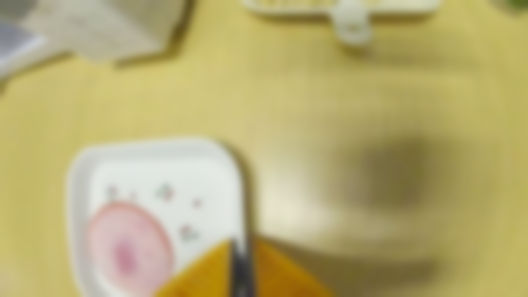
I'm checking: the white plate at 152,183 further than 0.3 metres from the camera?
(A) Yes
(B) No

(B) No

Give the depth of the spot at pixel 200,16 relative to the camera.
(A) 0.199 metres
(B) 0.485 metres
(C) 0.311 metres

(A) 0.199 metres

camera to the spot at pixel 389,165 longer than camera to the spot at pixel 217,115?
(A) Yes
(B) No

(B) No

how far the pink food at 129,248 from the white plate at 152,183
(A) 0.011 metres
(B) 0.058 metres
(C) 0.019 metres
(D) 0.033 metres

(B) 0.058 metres

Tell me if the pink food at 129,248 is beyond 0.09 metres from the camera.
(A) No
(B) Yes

(B) Yes

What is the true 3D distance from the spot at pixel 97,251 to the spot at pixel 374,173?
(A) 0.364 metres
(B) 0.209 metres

(B) 0.209 metres

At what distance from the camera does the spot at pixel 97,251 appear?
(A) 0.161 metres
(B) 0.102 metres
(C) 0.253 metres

(A) 0.161 metres

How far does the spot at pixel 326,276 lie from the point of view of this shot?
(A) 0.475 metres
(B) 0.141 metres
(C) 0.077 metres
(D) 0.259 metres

(B) 0.141 metres

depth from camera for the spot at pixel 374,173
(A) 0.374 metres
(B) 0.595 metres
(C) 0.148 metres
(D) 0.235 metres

(C) 0.148 metres

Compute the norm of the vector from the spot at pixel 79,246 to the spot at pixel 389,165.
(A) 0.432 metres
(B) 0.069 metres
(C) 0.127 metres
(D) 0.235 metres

(D) 0.235 metres

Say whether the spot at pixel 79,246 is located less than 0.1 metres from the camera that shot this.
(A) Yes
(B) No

(B) No

